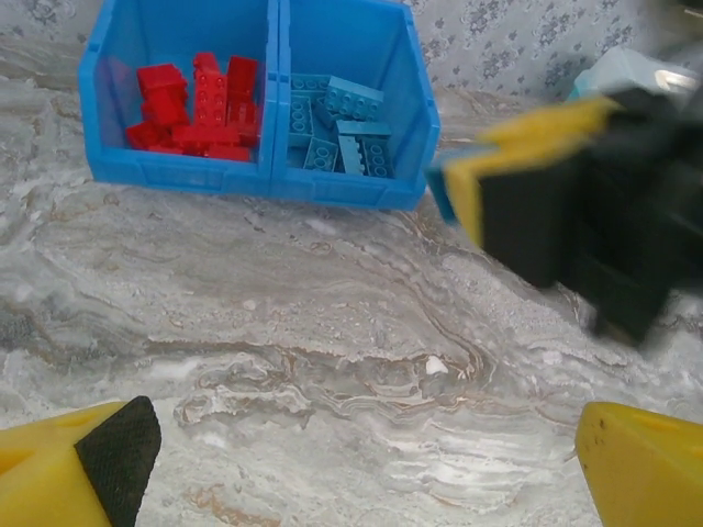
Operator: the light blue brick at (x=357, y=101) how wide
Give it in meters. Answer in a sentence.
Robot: The span of the light blue brick at (x=357, y=101) from edge to edge is 0.036 meters.
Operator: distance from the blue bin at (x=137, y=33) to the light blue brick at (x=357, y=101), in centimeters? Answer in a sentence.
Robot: The real-world distance between the blue bin at (x=137, y=33) and the light blue brick at (x=357, y=101) is approximately 24.3 centimeters.
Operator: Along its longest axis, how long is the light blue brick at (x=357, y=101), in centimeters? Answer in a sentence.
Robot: The object referred to as the light blue brick at (x=357, y=101) is roughly 6.3 centimeters long.
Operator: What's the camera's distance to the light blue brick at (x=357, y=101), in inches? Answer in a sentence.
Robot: The light blue brick at (x=357, y=101) sits 19.0 inches from the camera.
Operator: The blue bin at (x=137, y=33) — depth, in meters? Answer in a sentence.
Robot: The blue bin at (x=137, y=33) appears at a camera distance of 0.452 meters.
